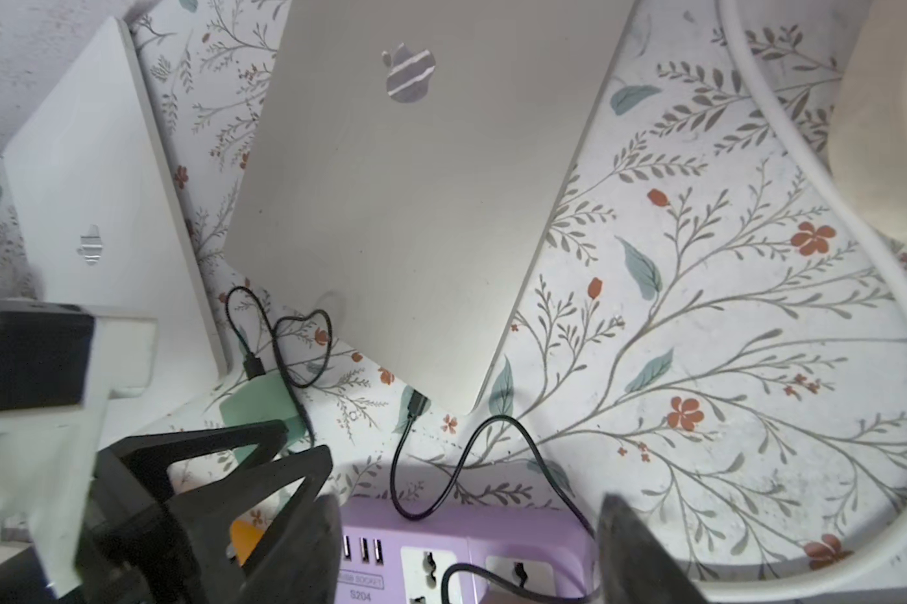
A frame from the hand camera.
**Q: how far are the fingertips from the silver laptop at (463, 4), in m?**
About 0.238 meters

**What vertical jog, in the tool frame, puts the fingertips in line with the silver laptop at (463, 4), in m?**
Up by 0.106 meters

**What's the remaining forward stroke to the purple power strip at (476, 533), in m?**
About 0.083 meters

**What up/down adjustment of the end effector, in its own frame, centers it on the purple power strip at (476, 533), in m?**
Down by 0.123 meters

